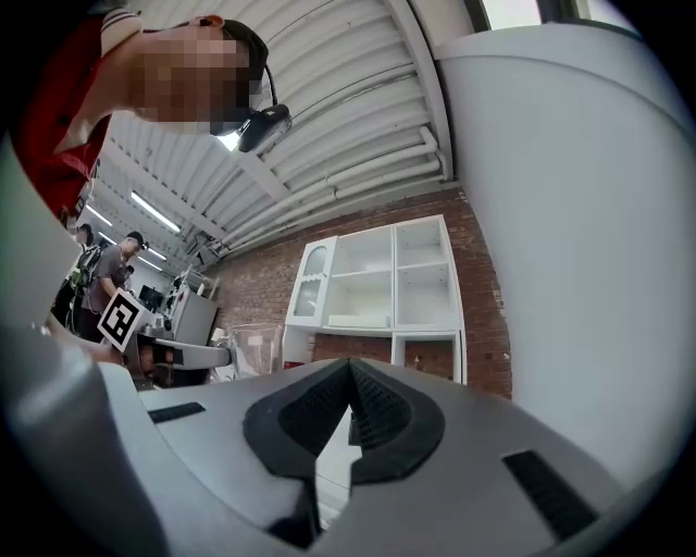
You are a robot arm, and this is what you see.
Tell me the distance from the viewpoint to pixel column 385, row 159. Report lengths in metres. Looks like 1.199 metres.
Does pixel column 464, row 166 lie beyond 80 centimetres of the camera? Yes
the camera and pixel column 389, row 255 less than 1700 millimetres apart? Yes
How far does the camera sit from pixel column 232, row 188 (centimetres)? Depth: 201.0 centimetres.
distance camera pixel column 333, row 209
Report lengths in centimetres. The camera is 176.5 centimetres from pixel column 333, row 209.
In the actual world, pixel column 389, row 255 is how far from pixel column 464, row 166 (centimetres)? Somewhere around 99.8 centimetres.
